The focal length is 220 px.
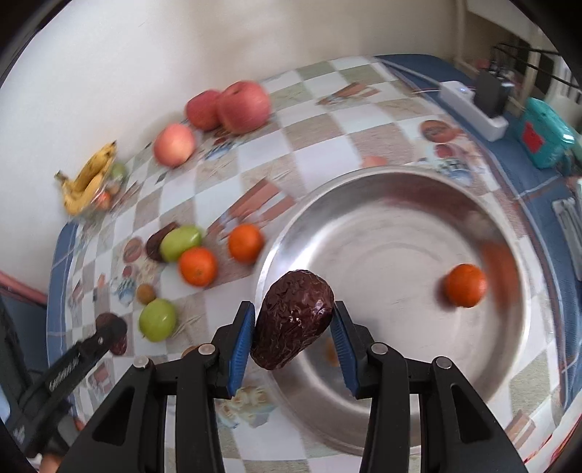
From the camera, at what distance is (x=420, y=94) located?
9.50 inches

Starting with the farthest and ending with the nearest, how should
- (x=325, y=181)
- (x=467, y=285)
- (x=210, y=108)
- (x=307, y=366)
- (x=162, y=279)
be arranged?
(x=210, y=108)
(x=162, y=279)
(x=325, y=181)
(x=307, y=366)
(x=467, y=285)

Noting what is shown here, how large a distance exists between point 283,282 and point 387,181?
13.6cm

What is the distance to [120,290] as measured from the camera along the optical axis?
0.261 meters

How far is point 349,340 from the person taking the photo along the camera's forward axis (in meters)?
0.081

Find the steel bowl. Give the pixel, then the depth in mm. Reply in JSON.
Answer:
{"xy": [363, 178], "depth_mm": 179}

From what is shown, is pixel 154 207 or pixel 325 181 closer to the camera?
pixel 325 181

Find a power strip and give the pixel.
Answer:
[473, 106]

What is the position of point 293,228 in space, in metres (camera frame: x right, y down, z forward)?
(0.002, -0.018, 0.184)

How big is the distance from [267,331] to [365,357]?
0.051 metres

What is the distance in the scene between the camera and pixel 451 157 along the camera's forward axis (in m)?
0.186

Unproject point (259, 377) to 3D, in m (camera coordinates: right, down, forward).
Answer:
(-0.027, 0.113, 0.173)

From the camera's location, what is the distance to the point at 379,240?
188mm

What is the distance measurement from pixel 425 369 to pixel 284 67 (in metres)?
0.489

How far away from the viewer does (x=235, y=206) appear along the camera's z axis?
0.240 m

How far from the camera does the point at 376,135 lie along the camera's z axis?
21.9cm

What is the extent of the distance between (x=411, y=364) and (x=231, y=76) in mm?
489

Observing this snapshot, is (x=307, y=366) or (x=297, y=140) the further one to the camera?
(x=297, y=140)

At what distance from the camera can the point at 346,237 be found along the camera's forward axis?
0.196 meters

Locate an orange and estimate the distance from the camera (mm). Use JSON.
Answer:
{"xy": [465, 286], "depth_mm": 128}
